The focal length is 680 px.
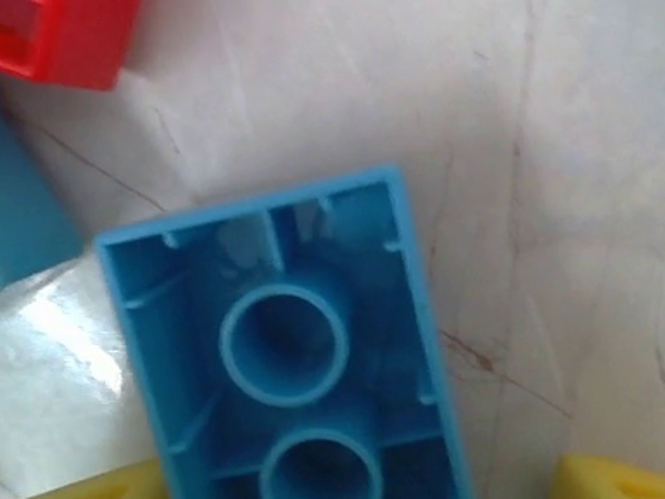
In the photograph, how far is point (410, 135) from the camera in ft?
0.285

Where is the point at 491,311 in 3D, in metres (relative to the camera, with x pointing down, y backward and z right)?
(0.008, -0.090, 0.021)

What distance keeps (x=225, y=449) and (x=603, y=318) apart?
0.051 m

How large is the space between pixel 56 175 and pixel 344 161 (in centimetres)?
3.9

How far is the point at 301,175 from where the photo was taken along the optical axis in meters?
0.089

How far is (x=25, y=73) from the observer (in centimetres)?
6.8

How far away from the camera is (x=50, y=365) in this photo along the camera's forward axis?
0.097 meters

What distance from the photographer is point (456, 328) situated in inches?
3.57

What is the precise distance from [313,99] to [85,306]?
43 millimetres

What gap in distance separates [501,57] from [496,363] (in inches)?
1.58

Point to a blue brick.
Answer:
(291, 408)

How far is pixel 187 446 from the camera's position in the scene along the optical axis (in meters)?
0.076

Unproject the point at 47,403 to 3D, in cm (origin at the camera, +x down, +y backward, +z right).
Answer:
(2.2, -9.8, -4.1)

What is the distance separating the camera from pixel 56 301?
0.096 metres

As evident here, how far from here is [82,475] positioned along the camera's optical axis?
100 millimetres
